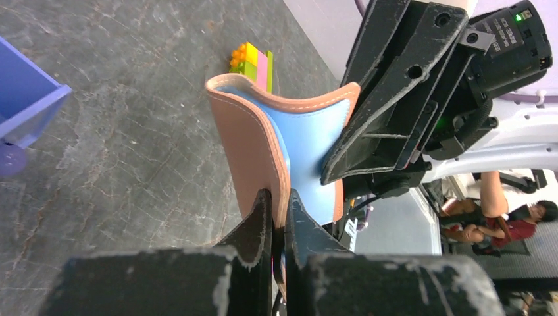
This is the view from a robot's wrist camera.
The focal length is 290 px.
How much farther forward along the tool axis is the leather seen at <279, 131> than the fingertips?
0.9 centimeters
